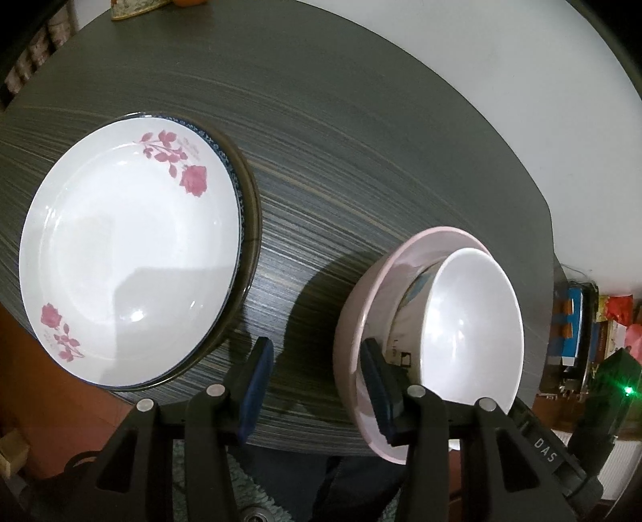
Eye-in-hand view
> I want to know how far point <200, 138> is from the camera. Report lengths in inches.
approximately 4.8 inches
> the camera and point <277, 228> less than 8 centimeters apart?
no
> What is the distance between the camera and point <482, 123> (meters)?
approximately 0.316 meters
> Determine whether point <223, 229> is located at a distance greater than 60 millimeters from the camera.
yes
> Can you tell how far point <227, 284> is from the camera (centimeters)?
approximately 13.2 centimeters
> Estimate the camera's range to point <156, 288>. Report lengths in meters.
approximately 0.126 meters
